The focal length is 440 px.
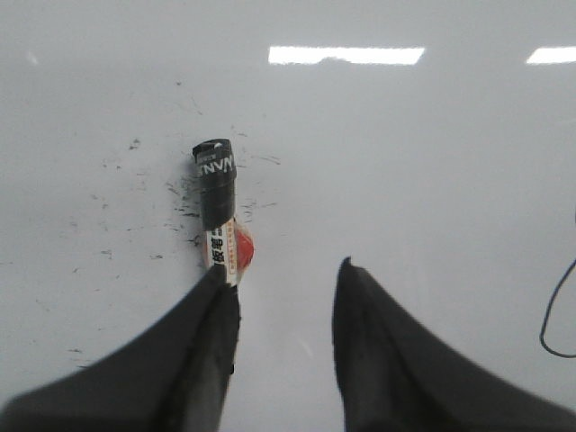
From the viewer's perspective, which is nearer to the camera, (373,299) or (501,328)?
(373,299)

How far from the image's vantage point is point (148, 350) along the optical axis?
7.4 centimetres

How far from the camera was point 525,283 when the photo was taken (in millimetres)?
300

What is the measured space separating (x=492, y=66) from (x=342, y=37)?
0.296 ft

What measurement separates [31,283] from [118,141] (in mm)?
99

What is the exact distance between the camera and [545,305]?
30.7 cm

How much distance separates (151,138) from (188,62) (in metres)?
0.046

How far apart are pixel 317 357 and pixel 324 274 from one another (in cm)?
6.2

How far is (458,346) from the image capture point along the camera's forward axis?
12.17 inches

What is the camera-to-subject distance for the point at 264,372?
296 mm

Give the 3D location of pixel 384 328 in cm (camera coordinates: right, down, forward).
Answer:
(1.8, 2.6, 8.5)

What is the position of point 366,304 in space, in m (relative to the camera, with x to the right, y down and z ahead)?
(0.017, 0.024, 0.096)

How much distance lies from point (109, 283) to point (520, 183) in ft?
0.852

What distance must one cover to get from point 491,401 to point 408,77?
21.6 centimetres

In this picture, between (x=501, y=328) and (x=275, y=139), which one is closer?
(x=275, y=139)

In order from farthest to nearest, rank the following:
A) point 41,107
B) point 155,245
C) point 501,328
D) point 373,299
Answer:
1. point 501,328
2. point 155,245
3. point 41,107
4. point 373,299

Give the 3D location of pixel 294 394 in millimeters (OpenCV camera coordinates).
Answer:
(4, 137, 305)

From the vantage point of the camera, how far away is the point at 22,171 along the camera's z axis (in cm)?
24.1

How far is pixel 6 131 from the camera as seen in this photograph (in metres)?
0.235

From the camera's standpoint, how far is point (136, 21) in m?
0.227

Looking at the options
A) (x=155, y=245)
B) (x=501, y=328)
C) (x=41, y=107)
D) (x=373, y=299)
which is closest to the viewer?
(x=373, y=299)

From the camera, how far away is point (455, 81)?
0.256 metres

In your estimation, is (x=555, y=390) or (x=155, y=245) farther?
(x=555, y=390)
